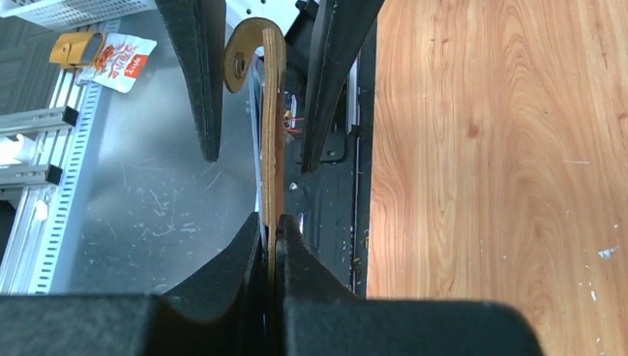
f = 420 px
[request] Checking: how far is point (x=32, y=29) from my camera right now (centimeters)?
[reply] Somewhere near 239.9 centimeters.
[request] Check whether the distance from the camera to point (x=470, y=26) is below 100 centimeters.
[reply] Yep
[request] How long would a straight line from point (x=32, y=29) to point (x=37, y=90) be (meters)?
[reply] 0.524 meters
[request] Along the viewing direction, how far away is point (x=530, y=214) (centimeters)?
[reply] Its depth is about 43.6 centimeters.
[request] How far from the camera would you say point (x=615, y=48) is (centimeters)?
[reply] Its depth is about 46.1 centimeters.
